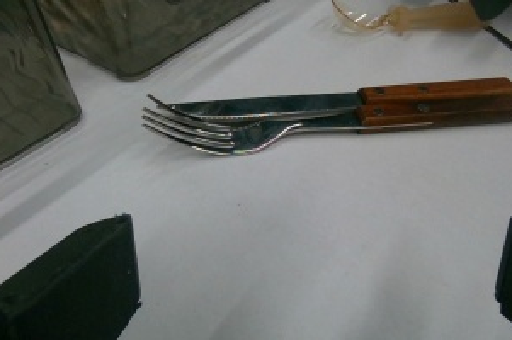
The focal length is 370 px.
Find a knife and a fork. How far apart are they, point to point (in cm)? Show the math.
Knife: pixel (290, 106), depth ≈ 19.5 cm
Fork: pixel (220, 140), depth ≈ 17.9 cm
Gap in the image plane ≈ 4.0 cm
Depth gap = 19.5 - 17.9 = 1.6 cm
Total distance = √(gap in the image plane² + depth gap²) = √(4.0² + 1.6²) = 4.3 cm
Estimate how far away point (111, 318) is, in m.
0.07
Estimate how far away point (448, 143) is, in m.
0.20
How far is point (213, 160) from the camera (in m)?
0.17
